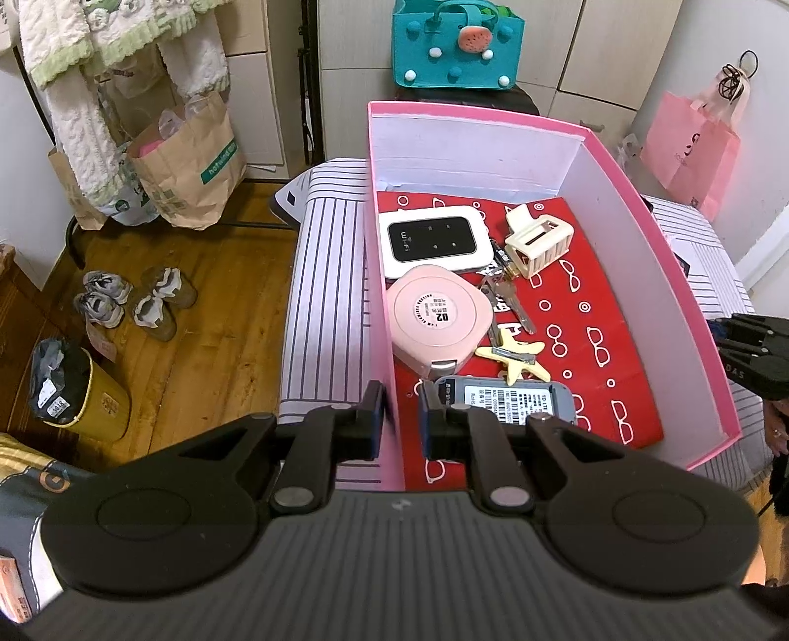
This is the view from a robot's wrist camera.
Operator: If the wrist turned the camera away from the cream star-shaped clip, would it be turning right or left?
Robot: Left
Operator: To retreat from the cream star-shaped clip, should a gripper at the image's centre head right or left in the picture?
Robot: Left
